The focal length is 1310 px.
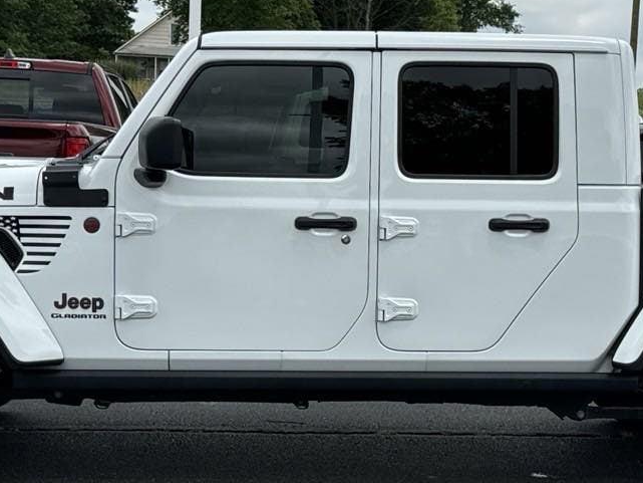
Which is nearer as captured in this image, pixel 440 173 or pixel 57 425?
pixel 440 173

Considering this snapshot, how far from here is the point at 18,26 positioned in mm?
62030

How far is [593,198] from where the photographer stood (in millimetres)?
4903

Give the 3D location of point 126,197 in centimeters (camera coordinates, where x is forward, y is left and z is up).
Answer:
(492, 72, 16)

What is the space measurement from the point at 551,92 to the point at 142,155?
1.56 m

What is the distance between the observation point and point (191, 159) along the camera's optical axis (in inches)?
195

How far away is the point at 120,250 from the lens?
16.1 ft

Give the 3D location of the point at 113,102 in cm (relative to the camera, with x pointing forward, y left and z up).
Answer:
(1144, 180, 120)

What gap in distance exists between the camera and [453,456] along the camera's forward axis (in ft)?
19.7

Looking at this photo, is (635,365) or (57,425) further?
(57,425)

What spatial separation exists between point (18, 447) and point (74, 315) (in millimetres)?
1390

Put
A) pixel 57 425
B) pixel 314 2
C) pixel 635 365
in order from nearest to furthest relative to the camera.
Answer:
1. pixel 635 365
2. pixel 57 425
3. pixel 314 2

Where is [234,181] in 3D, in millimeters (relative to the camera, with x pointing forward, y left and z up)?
(4938, 326, 226)

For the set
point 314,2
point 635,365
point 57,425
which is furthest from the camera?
point 314,2

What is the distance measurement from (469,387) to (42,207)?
174cm

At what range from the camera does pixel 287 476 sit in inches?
221

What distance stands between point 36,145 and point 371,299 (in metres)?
4.78

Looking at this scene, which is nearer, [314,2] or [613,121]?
[613,121]

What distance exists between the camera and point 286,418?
265 inches

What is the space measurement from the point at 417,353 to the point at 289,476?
103 centimetres

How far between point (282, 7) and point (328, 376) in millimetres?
52685

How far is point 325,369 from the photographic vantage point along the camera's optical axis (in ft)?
16.2

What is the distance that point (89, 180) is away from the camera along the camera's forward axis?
16.2 feet
